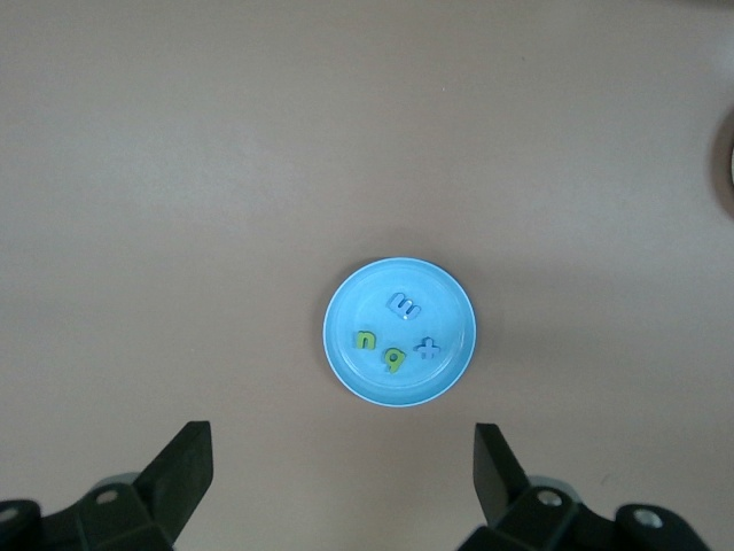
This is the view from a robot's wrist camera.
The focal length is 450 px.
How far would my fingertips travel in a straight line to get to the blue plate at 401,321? 437 millimeters
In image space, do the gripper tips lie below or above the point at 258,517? above
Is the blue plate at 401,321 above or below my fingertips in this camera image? above
